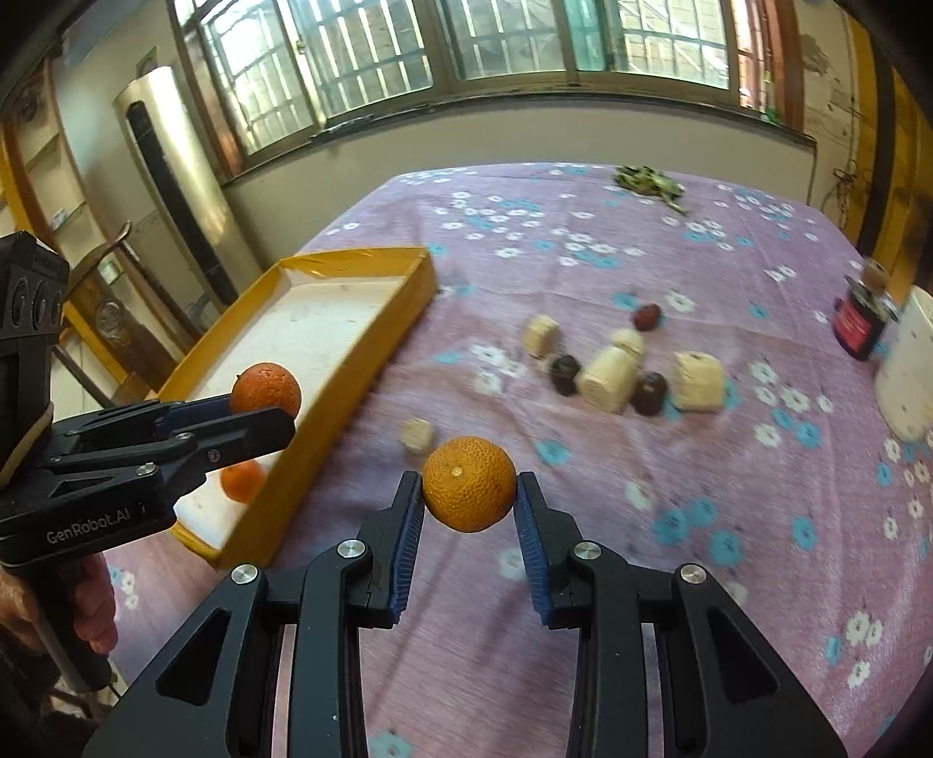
From this vantage point, how far off is the bench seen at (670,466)?
A) 0.179 m B) 0.363 m
Answer: A)
From this vantage point, how far off is the smaller orange?
A) 0.061 m B) 0.036 m C) 0.177 m D) 0.104 m
Answer: D)
teleop here, will the smaller orange fit between the pads at 0.013 m open?
A) No B) Yes
Answer: A)
